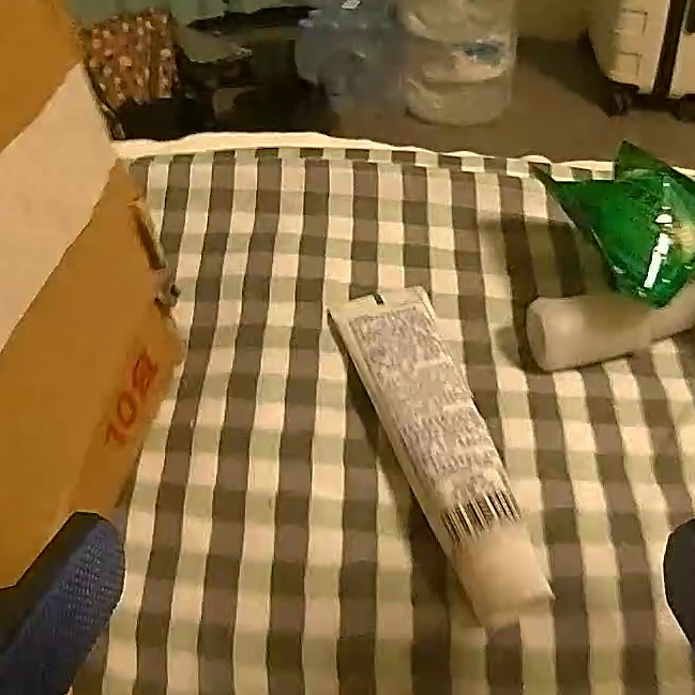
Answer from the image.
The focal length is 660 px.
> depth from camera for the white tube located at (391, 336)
21.9 centimetres
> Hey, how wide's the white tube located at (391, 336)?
2.7 centimetres
